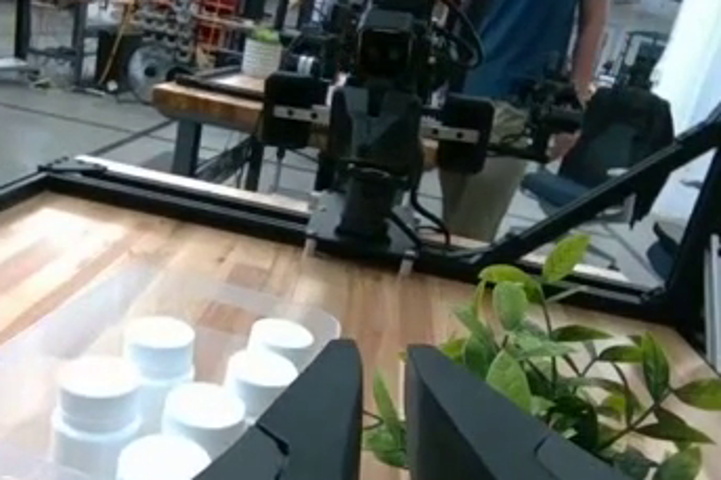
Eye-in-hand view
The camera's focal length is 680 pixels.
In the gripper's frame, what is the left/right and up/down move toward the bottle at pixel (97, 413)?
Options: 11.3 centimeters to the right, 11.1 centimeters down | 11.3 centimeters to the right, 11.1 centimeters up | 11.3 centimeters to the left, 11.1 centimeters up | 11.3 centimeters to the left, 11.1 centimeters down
11.3 centimeters to the left, 11.1 centimeters down
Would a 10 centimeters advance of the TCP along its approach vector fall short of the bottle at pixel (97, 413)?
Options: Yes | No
Yes
